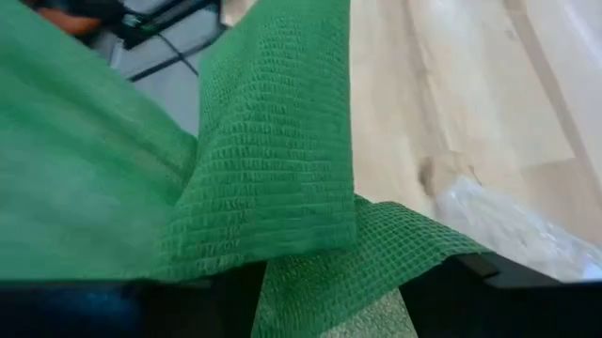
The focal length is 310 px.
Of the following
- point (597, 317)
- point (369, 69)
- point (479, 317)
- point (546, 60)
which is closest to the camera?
point (597, 317)

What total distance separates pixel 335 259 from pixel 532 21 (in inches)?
14.70

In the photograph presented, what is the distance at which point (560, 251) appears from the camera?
24.8 centimetres

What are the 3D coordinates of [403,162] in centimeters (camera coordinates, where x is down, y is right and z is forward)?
(-0.5, 11.4, 33.3)

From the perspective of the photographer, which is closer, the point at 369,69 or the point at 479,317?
the point at 479,317

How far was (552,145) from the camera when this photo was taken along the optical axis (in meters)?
0.274

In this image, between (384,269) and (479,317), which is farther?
(384,269)

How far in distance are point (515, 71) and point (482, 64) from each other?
33 millimetres

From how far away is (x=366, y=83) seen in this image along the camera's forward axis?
38.8cm

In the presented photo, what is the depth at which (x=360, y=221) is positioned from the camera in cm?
9.6

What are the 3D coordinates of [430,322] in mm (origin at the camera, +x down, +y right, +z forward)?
(40, 34, 78)

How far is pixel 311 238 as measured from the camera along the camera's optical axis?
0.280ft

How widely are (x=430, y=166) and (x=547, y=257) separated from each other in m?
0.124

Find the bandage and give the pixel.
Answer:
(273, 161)

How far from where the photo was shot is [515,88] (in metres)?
0.304

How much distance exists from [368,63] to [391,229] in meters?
0.349

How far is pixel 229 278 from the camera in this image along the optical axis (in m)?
0.062

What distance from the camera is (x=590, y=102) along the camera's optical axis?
0.271 meters
